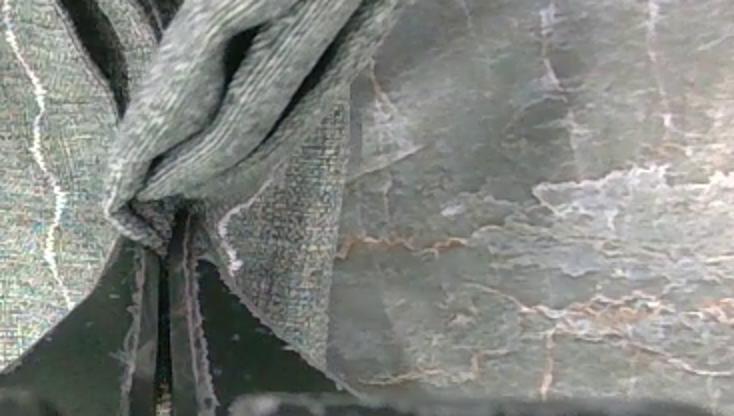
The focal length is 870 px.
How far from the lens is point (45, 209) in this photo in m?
0.17

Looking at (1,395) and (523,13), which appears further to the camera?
(523,13)

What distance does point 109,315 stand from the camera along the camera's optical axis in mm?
96

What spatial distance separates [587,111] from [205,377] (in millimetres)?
90

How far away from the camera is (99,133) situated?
0.518 ft

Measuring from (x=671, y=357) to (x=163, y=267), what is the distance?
88 mm

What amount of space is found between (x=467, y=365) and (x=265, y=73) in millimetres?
67

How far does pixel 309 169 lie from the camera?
158 millimetres

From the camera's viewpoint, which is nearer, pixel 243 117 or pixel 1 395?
pixel 1 395

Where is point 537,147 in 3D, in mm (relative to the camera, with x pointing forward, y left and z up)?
(153, -27, 10)

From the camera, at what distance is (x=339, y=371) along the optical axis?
0.17 meters

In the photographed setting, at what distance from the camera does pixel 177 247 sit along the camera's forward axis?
0.415 feet

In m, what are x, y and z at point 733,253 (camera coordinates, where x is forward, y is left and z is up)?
(0.151, -0.056, -0.007)

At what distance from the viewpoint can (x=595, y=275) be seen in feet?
0.52

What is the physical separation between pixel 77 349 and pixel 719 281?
0.11 meters

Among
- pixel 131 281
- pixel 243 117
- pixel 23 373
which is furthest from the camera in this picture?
pixel 243 117

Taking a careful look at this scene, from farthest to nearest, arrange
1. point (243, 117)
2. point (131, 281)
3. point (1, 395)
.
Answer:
point (243, 117) → point (131, 281) → point (1, 395)

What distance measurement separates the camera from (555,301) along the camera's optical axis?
0.16m

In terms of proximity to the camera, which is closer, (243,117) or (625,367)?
(243,117)

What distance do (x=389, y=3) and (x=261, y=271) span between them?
2.20 inches

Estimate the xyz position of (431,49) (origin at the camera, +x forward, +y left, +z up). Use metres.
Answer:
(0.152, -0.010, 0.027)

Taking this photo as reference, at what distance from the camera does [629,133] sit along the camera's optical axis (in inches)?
5.87

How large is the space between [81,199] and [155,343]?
0.08 metres
